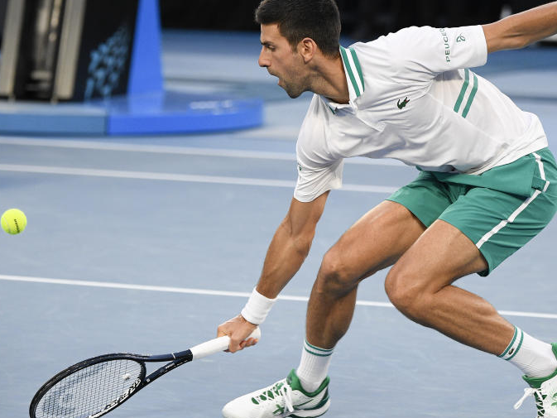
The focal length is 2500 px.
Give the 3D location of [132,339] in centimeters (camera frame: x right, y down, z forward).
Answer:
(-53, 48, 910)

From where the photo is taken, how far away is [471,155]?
7346 millimetres

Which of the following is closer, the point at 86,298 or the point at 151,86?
the point at 86,298

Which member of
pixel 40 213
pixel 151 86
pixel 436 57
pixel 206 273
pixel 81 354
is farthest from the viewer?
pixel 151 86

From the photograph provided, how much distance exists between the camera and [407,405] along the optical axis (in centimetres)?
790

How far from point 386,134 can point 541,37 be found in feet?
1.74

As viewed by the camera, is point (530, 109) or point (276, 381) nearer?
point (276, 381)

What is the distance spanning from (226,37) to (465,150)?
28.3 metres

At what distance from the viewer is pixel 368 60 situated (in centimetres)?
708

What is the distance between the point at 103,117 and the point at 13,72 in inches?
43.6

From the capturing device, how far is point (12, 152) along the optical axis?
17082 mm

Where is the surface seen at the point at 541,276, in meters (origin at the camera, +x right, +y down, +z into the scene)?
(1.18, 0.30, 11.18)

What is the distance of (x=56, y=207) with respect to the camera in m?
13.7

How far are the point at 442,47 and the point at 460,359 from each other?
6.63ft

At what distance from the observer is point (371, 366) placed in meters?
8.68

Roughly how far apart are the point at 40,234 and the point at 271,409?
501 cm

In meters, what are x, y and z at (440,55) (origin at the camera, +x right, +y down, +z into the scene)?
(0.46, -0.44, 7.08)

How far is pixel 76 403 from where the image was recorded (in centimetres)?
722

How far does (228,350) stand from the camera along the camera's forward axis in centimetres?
747

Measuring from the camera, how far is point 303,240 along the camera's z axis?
7485 millimetres

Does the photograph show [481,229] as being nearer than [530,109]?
Yes

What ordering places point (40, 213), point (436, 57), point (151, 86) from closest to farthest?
point (436, 57), point (40, 213), point (151, 86)

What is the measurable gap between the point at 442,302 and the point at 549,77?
20299 millimetres
